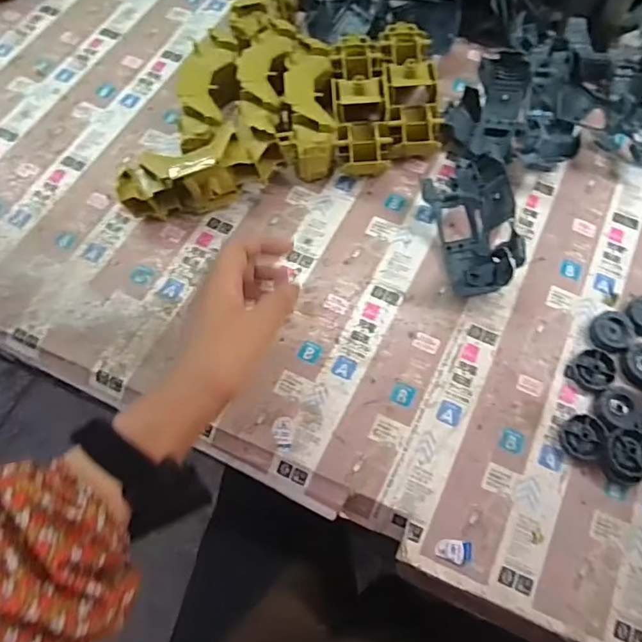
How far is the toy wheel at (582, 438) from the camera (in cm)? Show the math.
Edge pixels: (582, 413), (582, 462)
Physical size ≈ 4.2 cm
Size in the image = 462 − 413 = 49 px
Focal length ≈ 510 px
Distance from the camera = focal length × physical size ÷ size in the image = 510 × 4.2 ÷ 49 = 43.7 cm
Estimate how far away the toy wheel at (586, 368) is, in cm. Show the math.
Edge pixels: (564, 371), (616, 371)
Physical size ≈ 4.7 cm
Size in the image = 616 − 564 = 52 px
Distance from the camera = focal length × physical size ÷ size in the image = 510 × 4.7 ÷ 52 = 46.1 cm
